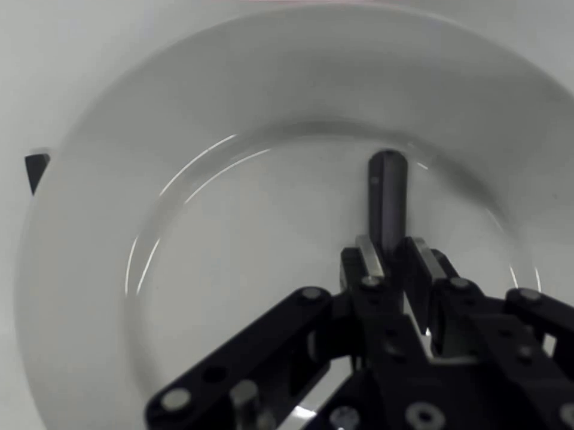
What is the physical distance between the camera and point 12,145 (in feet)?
0.640

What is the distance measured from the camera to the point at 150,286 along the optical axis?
0.192 metres

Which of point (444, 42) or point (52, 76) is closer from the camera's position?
point (444, 42)

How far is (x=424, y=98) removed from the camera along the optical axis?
0.163m

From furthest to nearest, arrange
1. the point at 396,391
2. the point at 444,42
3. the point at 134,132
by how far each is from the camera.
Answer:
the point at 134,132, the point at 444,42, the point at 396,391

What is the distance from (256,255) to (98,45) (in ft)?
0.375

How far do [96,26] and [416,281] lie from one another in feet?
0.557

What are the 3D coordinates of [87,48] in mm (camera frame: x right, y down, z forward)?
(-86, -73, 183)

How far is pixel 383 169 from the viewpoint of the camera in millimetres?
163

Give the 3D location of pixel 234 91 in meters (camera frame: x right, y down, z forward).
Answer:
(-0.021, -0.051, 0.169)

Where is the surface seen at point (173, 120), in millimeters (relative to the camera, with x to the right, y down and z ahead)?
(-47, -39, 173)

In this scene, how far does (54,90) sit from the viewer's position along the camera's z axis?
0.188m

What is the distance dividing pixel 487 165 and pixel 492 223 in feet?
0.081

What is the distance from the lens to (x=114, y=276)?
187 mm

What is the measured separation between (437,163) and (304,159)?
56 millimetres

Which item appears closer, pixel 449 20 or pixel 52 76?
pixel 449 20

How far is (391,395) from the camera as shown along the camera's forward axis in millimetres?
73

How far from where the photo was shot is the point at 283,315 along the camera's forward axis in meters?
0.111

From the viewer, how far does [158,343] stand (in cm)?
19.5

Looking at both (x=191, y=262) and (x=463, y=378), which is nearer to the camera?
(x=463, y=378)

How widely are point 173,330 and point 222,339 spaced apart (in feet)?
0.078

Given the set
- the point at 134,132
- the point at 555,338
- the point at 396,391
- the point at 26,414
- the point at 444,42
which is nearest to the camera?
the point at 396,391

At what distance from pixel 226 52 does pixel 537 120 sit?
0.412 ft
